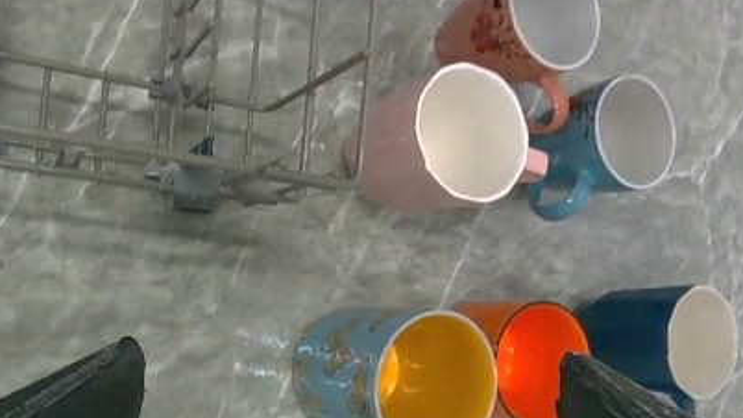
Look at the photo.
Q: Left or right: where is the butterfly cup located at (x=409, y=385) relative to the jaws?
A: right
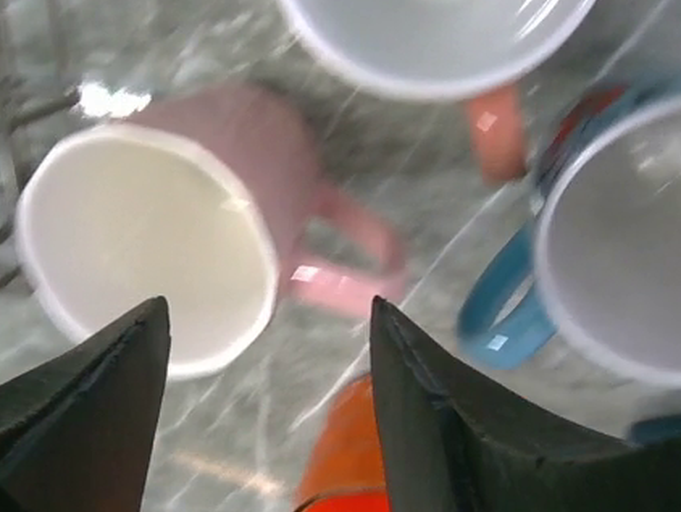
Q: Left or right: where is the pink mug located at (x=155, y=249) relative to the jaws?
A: left
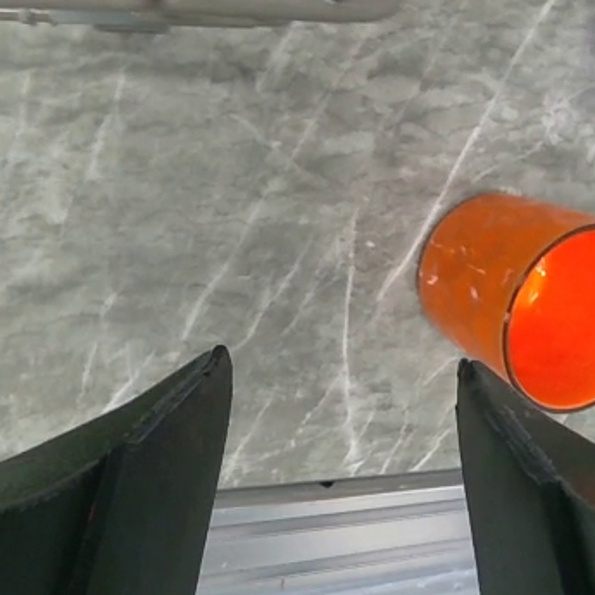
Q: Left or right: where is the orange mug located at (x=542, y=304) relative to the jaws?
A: right
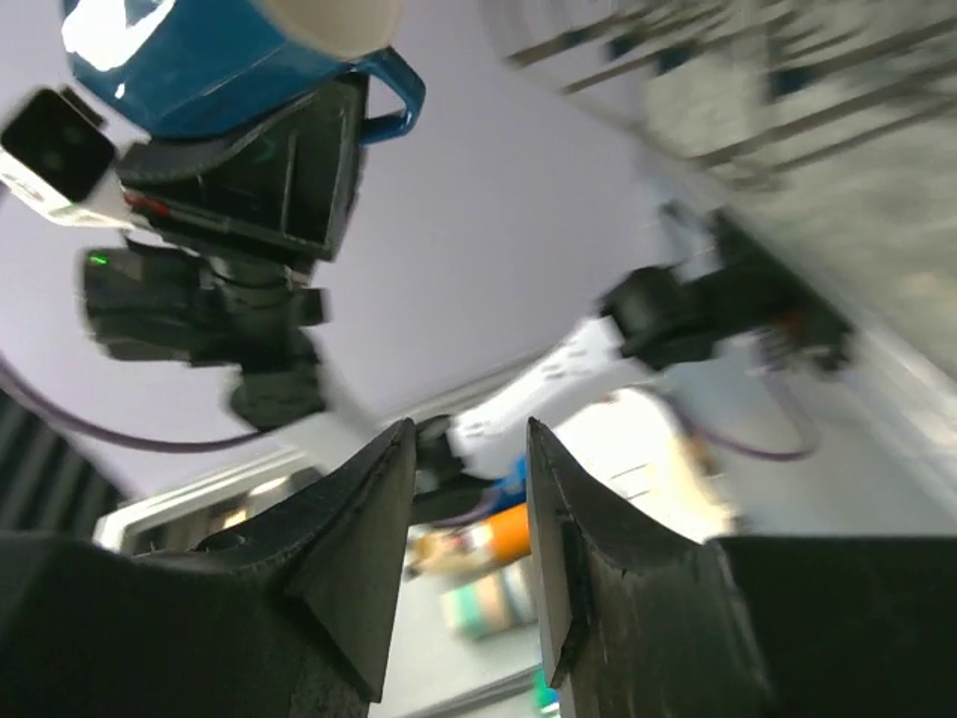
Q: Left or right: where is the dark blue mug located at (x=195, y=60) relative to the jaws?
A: left
